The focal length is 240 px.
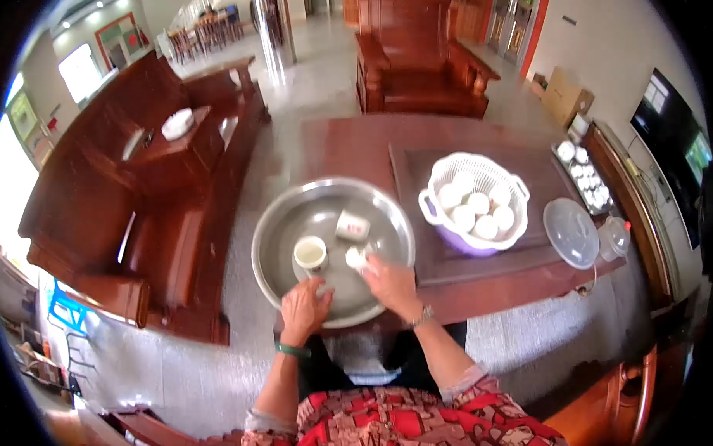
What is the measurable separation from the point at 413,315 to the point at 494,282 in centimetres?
30.3

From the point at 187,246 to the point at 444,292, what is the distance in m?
0.932

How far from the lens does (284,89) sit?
6.900 ft

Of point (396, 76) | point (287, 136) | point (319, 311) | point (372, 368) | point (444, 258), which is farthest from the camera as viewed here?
point (287, 136)

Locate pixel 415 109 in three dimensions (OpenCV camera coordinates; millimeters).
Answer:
(357, -686, 1302)

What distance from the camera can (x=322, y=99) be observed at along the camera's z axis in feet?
6.495

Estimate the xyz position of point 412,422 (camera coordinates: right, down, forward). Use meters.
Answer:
(0.073, 0.257, 0.222)

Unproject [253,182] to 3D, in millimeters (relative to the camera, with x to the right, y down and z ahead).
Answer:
(-670, -265, 1443)

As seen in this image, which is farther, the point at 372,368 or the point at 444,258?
the point at 372,368

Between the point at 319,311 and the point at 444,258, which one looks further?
the point at 444,258

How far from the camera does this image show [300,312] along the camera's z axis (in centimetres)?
37.9

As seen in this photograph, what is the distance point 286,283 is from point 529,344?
3.790 ft

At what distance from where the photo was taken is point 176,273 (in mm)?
712

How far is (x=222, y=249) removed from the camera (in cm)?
104.2

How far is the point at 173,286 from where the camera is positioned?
0.683 m

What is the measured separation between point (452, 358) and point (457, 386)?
50 millimetres

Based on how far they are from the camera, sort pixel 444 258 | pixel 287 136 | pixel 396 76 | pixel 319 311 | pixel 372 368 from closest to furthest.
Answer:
1. pixel 319 311
2. pixel 444 258
3. pixel 372 368
4. pixel 396 76
5. pixel 287 136

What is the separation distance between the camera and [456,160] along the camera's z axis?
0.568 m

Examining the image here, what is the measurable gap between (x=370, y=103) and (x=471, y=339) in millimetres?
1342

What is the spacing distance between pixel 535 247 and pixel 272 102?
7.406 feet

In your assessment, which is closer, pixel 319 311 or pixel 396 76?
pixel 319 311

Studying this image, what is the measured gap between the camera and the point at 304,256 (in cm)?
50.5

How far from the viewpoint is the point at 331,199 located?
0.575 meters
